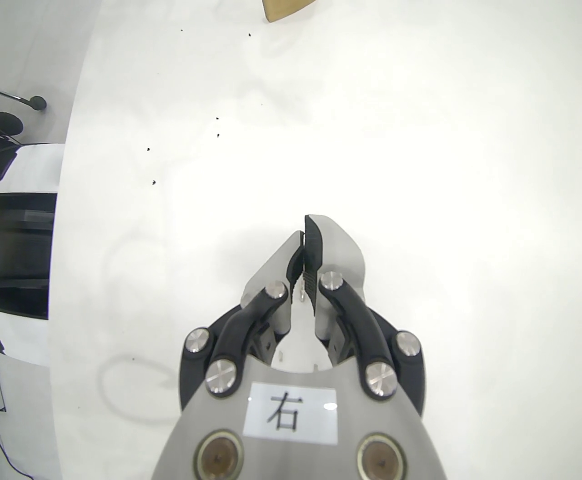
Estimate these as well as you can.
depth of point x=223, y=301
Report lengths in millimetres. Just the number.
151

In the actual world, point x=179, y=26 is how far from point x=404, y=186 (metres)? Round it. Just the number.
0.23

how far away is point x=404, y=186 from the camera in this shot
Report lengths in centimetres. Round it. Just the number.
14

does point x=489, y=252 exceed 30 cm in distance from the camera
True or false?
False.

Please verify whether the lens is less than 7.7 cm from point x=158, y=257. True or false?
False.

